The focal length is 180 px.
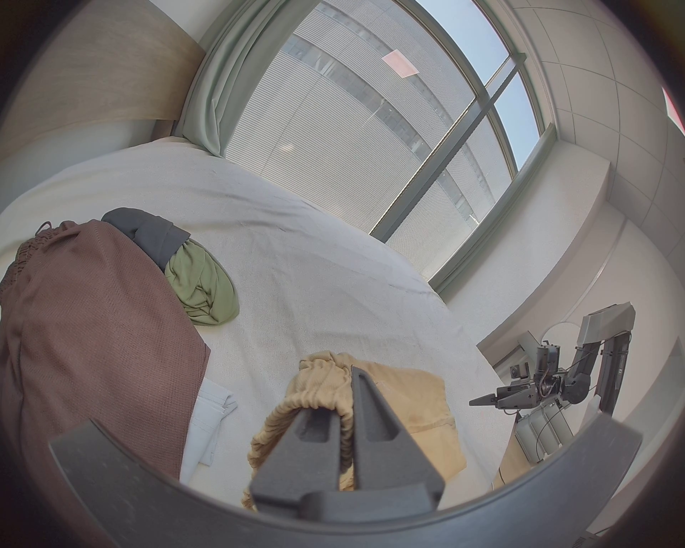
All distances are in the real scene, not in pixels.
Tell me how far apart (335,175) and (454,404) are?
54.00 inches

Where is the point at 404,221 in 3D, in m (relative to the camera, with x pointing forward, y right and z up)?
(1.506, 0.535, 0.453)

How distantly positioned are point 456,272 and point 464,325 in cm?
59.0

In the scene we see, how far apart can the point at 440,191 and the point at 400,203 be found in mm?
406

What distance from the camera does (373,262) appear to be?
2.899 ft

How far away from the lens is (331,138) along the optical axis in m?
1.040

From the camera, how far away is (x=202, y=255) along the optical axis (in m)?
0.245

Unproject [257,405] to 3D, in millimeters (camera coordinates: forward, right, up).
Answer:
(179, -100, -156)

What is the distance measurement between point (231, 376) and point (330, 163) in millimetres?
1300

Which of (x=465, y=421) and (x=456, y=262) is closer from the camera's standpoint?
(x=465, y=421)

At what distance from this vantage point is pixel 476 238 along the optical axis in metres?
1.683

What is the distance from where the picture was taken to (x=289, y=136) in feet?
3.154

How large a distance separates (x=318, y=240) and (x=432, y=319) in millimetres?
622

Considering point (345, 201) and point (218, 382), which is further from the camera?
point (345, 201)

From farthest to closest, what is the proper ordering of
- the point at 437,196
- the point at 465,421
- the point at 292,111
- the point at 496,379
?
the point at 437,196
the point at 292,111
the point at 496,379
the point at 465,421

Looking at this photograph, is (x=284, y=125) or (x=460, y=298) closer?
(x=284, y=125)

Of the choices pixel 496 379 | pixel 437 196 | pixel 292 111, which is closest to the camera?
pixel 496 379

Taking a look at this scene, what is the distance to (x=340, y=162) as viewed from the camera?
1.159 metres

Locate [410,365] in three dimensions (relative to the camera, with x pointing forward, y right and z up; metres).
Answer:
(0.414, 0.169, -0.226)

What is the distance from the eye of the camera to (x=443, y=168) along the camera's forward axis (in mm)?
1223

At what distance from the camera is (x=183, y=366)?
0.142 meters

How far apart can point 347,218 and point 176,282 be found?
1.346m

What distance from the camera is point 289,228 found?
1.979 feet
